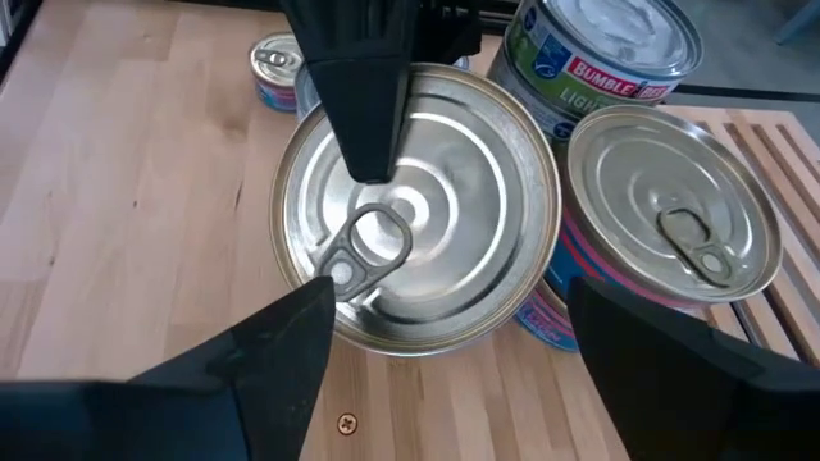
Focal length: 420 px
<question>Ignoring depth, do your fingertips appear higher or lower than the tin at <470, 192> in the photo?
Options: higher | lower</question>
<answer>lower</answer>
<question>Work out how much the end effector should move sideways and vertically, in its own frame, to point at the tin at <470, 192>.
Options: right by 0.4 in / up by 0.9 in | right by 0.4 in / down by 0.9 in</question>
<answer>right by 0.4 in / up by 0.9 in</answer>
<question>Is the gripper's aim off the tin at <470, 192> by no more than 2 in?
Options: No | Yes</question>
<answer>Yes</answer>
